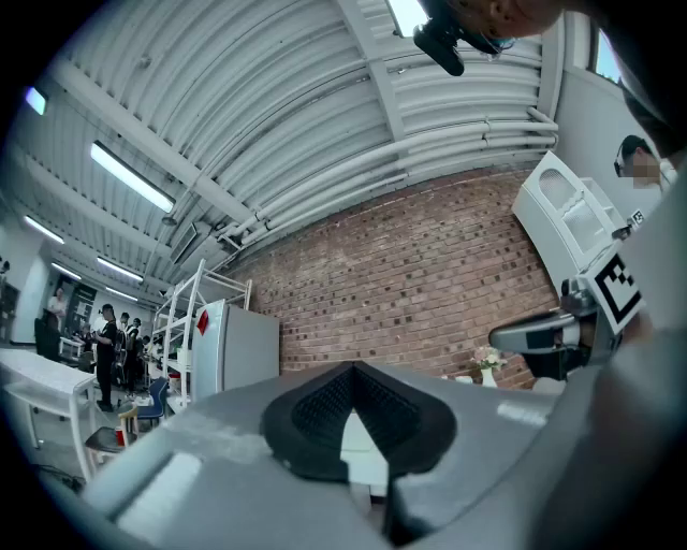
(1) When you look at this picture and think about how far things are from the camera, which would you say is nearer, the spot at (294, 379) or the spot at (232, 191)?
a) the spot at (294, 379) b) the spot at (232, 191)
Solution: a
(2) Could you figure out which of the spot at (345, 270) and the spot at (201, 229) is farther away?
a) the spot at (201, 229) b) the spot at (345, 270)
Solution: a
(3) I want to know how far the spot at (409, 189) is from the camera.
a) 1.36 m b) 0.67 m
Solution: a
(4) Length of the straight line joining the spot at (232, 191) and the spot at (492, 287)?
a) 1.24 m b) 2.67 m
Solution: b
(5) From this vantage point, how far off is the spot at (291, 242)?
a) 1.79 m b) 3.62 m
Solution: a
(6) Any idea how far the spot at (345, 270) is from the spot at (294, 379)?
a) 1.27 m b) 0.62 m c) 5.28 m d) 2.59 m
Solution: a
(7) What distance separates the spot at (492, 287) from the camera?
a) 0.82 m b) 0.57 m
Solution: a
